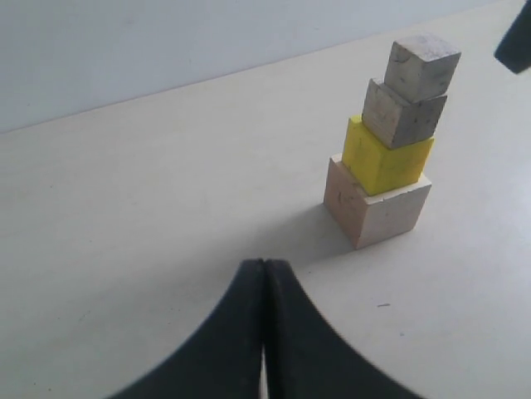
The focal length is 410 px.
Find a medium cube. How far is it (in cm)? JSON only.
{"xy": [399, 122], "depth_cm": 35.9}
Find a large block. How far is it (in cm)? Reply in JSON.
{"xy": [369, 220], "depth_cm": 43.7}
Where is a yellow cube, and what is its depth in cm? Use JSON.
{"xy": [382, 169], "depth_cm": 39.9}
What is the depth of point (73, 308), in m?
0.425
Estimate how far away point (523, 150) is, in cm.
58.7
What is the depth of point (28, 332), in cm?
40.8
